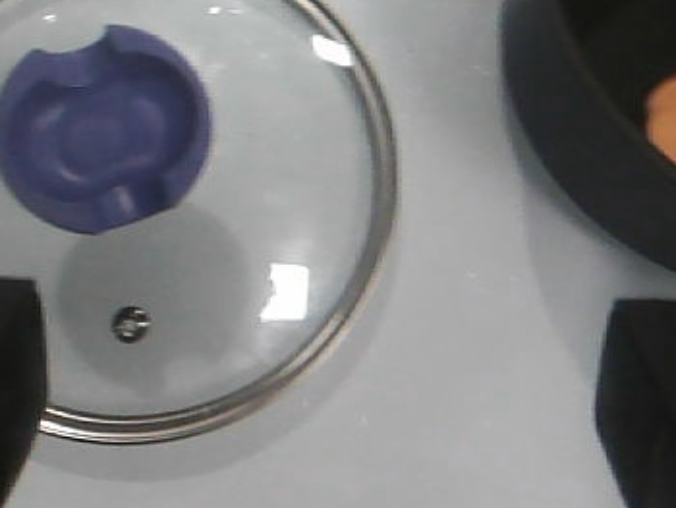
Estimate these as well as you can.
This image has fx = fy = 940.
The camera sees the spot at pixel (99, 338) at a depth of 31 cm.
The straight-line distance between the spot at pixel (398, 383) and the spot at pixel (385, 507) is 4 cm.
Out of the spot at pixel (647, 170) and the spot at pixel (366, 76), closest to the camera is the spot at pixel (647, 170).
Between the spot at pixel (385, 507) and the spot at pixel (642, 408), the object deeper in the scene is the spot at pixel (385, 507).
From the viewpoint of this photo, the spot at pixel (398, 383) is 31 cm away.
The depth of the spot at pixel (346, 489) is 30 cm.
